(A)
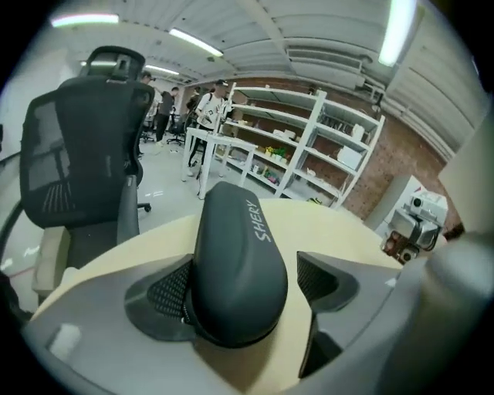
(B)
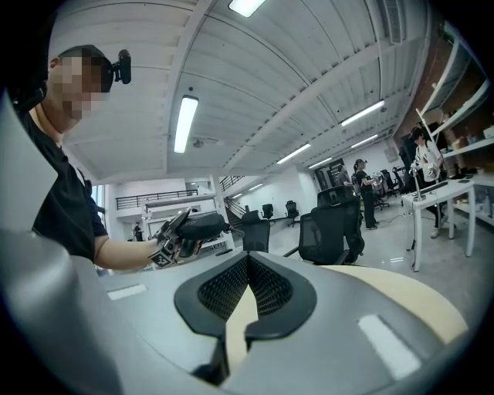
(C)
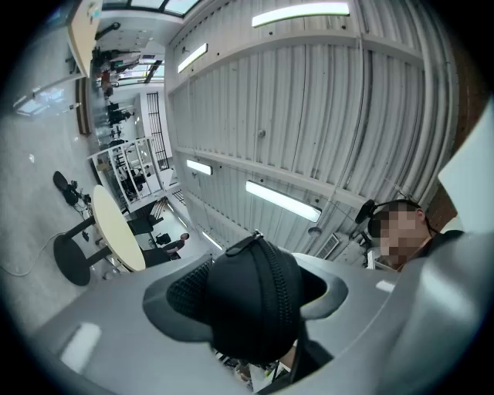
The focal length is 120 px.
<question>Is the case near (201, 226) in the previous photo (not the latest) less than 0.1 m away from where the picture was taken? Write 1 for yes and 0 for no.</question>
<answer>0</answer>
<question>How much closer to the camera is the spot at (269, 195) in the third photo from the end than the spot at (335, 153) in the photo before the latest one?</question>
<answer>2.09 m</answer>
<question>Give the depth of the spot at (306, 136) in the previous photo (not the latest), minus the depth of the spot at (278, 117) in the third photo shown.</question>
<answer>1.61 m</answer>
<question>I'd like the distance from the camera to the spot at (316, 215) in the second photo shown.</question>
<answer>~1.02 m</answer>
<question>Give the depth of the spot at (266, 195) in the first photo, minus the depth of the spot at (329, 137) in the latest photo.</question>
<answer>0.87 m</answer>
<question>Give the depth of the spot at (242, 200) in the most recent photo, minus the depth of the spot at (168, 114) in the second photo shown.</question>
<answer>1.43 m</answer>
